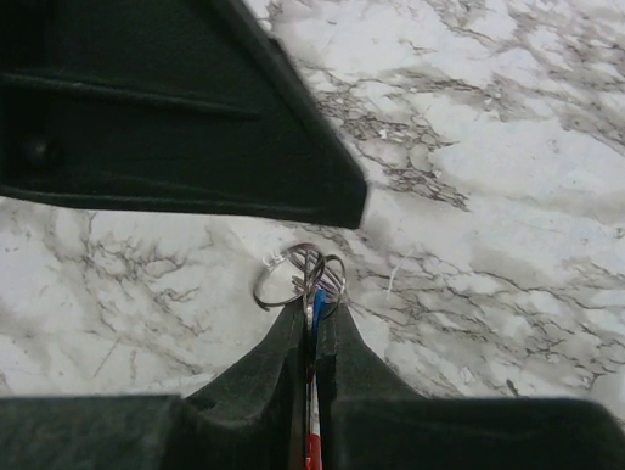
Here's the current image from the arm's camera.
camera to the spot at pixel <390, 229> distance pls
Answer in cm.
Close to 34.8 cm.
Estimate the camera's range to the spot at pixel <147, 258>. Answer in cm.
37.7 cm from the camera.
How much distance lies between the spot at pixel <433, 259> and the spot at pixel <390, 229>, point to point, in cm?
The distance is about 3.8 cm.
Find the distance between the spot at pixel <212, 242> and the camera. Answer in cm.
Approximately 37.1 cm.
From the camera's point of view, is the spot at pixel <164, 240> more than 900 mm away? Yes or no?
no
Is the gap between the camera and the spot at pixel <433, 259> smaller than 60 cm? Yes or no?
yes
